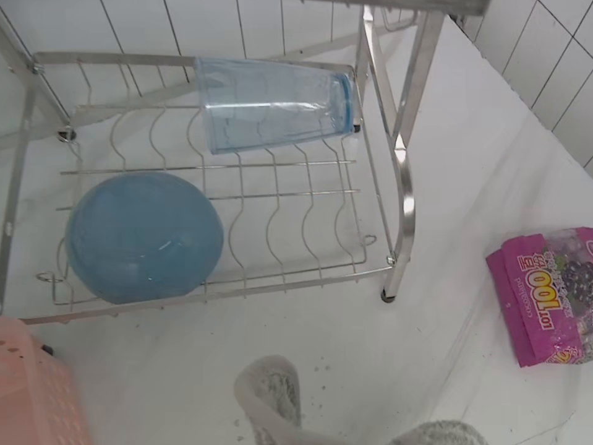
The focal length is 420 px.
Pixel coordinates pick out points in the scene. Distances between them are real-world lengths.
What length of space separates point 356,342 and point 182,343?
162 mm

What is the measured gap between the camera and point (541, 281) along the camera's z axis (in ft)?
1.26

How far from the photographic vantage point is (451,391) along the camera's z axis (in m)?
0.39

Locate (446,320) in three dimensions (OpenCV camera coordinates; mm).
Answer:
(164, 100, 427)

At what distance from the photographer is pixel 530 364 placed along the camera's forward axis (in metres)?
0.39

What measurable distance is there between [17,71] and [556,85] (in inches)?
24.30

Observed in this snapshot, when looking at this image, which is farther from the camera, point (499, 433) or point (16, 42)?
point (16, 42)

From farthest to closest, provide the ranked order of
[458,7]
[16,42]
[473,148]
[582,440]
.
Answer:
[473,148], [16,42], [582,440], [458,7]

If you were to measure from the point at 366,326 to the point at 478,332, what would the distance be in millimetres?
126

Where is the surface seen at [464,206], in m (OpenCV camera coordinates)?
(0.213, -0.021, 0.499)

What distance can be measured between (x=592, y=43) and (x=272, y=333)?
1.693 feet

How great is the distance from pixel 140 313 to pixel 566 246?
1.432ft

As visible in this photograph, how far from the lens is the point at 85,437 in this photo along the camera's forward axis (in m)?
0.38

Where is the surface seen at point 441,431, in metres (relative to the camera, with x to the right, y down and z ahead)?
(0.036, 0.050, 0.096)

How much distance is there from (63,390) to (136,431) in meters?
0.06

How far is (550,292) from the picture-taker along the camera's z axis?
37.9 cm

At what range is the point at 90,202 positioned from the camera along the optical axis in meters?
0.39

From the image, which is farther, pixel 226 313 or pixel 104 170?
pixel 104 170

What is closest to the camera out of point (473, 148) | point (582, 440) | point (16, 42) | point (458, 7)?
point (458, 7)

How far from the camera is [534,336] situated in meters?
0.38

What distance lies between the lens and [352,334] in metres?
0.42

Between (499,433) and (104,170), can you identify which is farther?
(104,170)

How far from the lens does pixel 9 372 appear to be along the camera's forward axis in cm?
38.8
